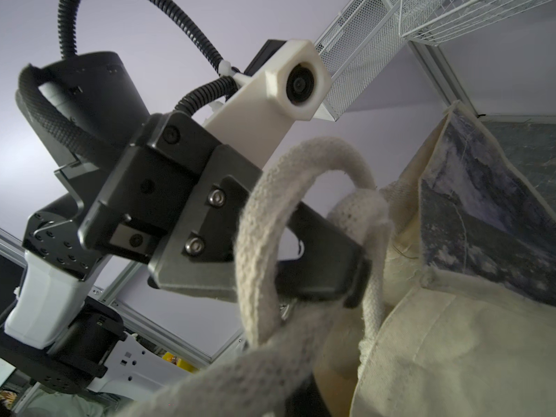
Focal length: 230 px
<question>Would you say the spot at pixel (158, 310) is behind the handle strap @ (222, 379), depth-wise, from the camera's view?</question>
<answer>Yes.</answer>
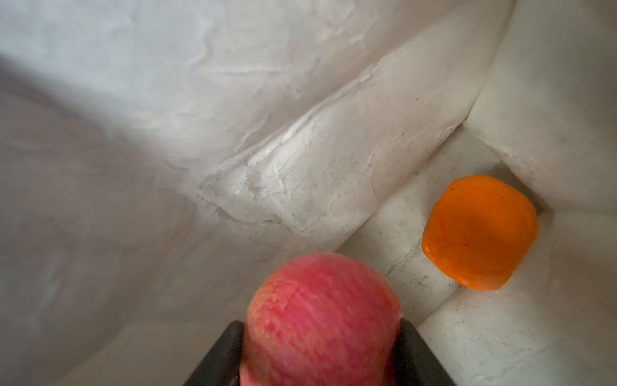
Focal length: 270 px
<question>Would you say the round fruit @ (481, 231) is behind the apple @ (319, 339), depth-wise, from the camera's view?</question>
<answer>Yes.</answer>
